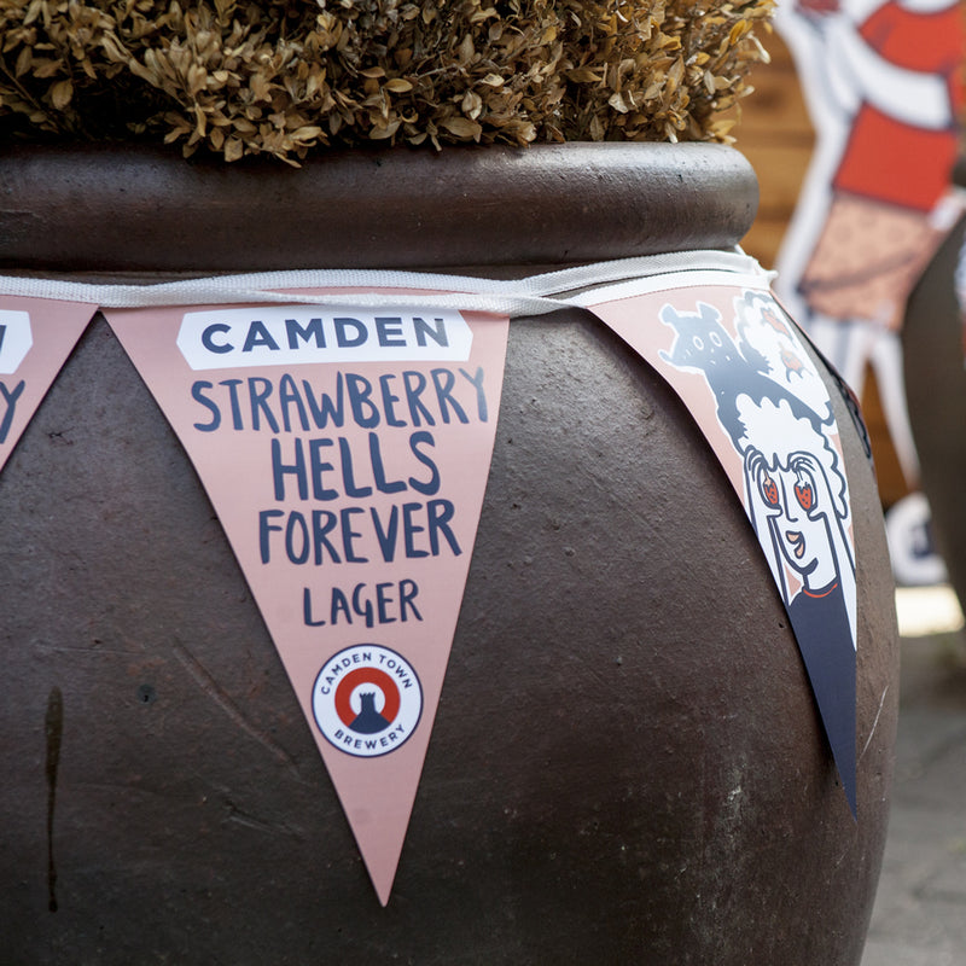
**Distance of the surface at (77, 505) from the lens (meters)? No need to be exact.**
about 1.01 m

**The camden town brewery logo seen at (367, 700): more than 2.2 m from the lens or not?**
no

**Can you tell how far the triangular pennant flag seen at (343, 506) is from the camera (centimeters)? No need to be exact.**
about 102 cm

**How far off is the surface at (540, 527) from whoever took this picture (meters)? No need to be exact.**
about 1.04 m

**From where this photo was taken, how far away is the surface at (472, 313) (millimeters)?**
about 1078 mm

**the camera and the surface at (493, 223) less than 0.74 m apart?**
no

